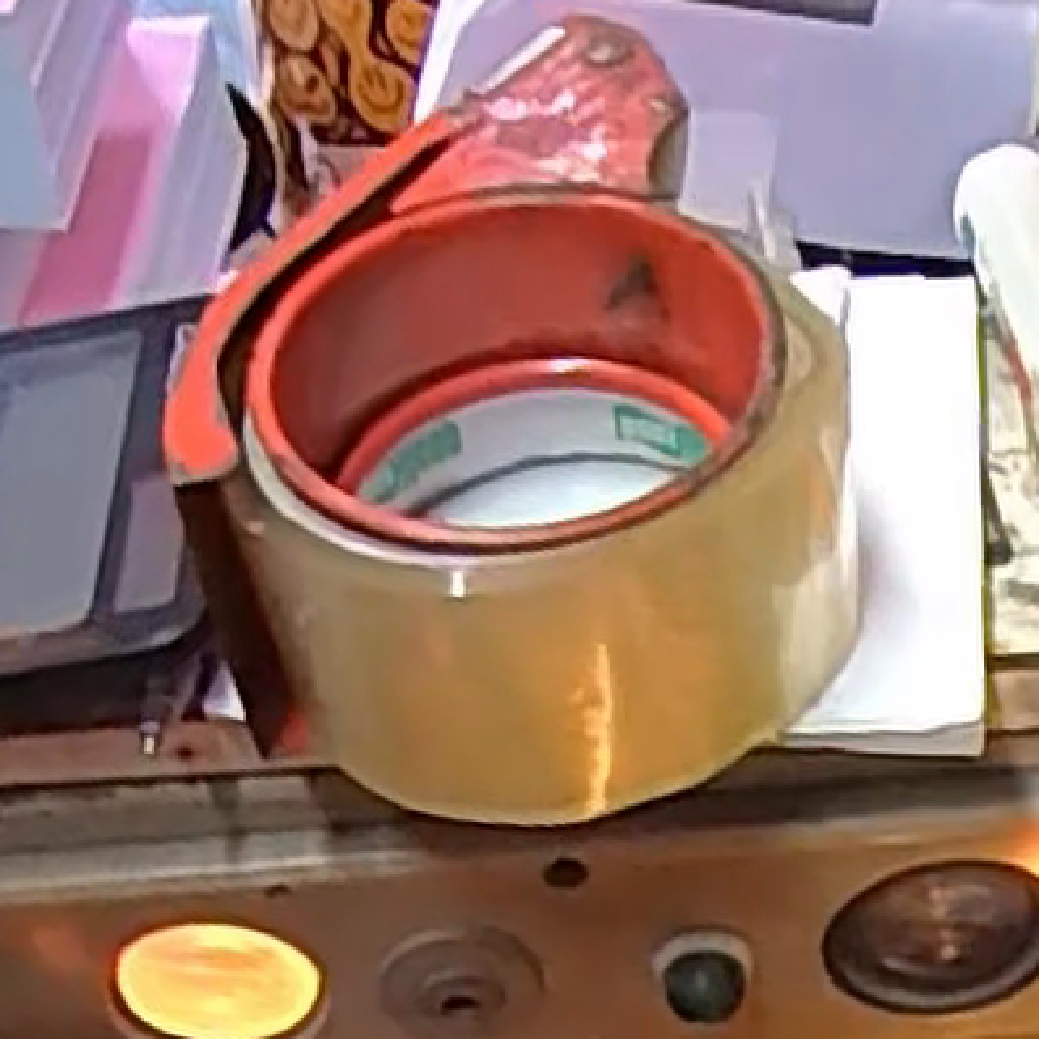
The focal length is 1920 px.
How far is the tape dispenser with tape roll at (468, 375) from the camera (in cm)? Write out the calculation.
Opposite edges: (573, 17), (573, 827)
Physical span ≈ 13.1 cm
Span in the image = 827 - 17 = 810 px
Distance = focal length × physical span / span in the image = 1920 × 13.1 / 810 = 31.1 cm
